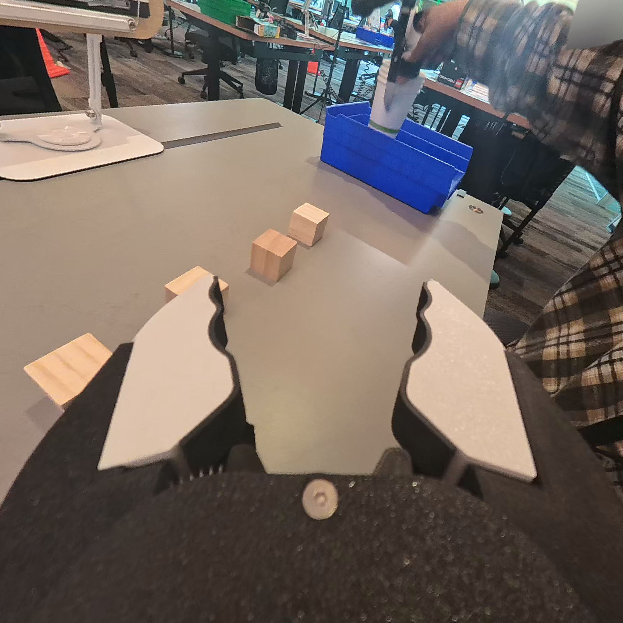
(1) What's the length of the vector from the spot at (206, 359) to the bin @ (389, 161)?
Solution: 58.7 cm
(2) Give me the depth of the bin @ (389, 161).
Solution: 54.7 cm
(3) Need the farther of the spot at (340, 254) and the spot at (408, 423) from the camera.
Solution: the spot at (340, 254)
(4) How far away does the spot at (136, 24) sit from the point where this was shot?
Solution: 38.6 cm
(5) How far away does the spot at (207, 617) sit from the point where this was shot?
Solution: 4.0 cm
